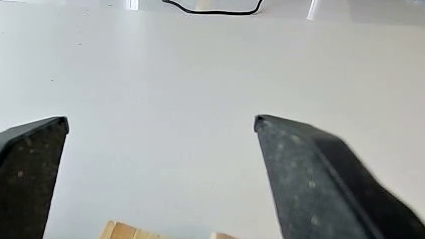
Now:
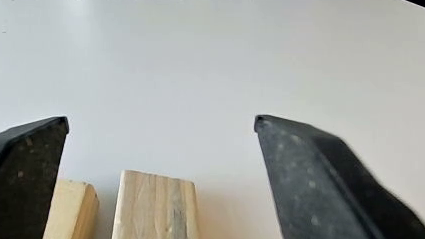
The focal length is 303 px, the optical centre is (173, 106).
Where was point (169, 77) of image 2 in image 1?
[240, 110]
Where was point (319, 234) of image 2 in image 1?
on the gripper
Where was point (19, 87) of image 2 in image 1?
[87, 106]
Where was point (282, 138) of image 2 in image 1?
on the gripper
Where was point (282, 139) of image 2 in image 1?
on the gripper
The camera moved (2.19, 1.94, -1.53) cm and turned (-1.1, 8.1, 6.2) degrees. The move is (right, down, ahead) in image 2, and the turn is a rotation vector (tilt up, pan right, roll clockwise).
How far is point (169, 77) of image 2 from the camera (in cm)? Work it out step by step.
Match in image 1: (240, 110)
Lens distortion: small
Corrected for the turn = (240, 110) rotated by (1.1, -8.1, -6.2) degrees = (196, 99)
Shift in x = 196 − 169 = 27 px
Pixels from centre = 196 − 173 = 23 px
Depth = (focal length × move right − pixels from centre × move ahead) / shift = (303 × 2.19 − 23 × (-1.53)) / 27 = (663.57 − (-35.19)) / 27 = 698.76 / 27 = 25.9 cm
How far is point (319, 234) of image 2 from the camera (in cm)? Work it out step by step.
Match in image 1: it moves with the camera, so can't triangulate
Depth ≈ 6.5 cm
